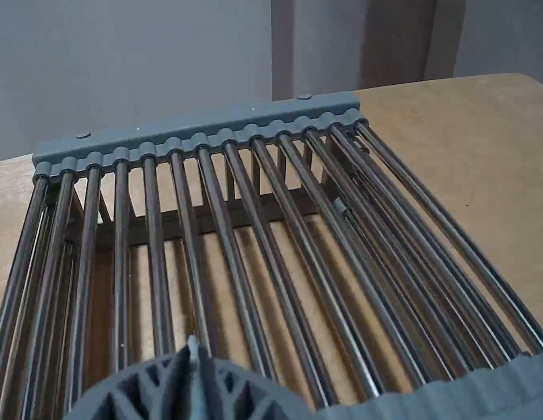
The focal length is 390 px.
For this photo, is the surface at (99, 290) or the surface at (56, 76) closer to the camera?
surface at (99, 290)
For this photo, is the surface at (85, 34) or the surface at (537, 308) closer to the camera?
surface at (537, 308)
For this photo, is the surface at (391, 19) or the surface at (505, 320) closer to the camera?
surface at (505, 320)
